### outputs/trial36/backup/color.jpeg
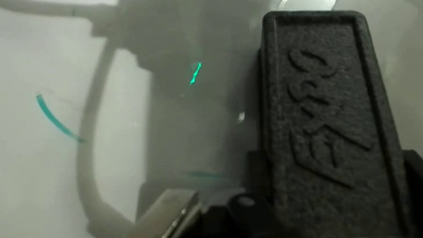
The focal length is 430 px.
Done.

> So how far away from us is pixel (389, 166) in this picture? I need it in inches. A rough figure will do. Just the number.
6
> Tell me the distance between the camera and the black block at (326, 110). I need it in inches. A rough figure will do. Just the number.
6
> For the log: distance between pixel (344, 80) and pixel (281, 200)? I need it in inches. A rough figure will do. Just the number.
2
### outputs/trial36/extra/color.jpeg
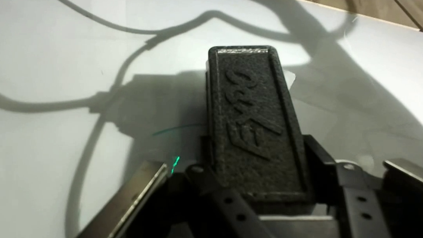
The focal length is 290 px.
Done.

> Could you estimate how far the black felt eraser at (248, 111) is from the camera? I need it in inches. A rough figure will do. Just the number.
7
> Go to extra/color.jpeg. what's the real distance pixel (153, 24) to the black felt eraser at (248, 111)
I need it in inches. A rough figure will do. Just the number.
8
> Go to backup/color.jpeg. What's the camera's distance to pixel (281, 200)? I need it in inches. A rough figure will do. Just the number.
5
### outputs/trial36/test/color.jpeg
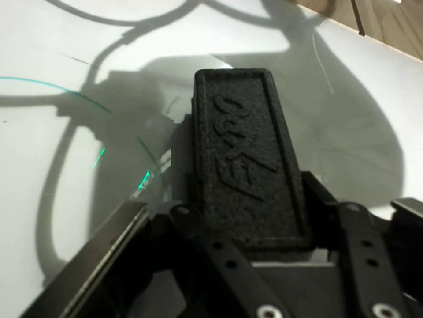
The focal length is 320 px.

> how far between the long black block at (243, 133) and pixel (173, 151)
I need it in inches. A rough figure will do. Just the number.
2
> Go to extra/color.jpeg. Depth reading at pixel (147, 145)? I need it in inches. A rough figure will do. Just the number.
7
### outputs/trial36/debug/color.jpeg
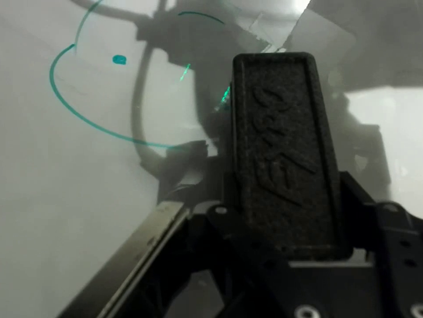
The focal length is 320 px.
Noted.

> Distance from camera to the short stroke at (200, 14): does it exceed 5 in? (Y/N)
Y
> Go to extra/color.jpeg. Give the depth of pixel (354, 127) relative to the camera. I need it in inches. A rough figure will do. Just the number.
10
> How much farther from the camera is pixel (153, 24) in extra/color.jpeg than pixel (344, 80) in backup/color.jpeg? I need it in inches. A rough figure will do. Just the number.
6
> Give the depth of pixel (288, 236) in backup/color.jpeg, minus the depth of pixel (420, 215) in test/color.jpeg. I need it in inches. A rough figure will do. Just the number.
-1
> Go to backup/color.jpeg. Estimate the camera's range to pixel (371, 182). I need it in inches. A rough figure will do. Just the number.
5
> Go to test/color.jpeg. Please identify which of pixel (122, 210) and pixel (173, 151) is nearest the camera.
pixel (122, 210)
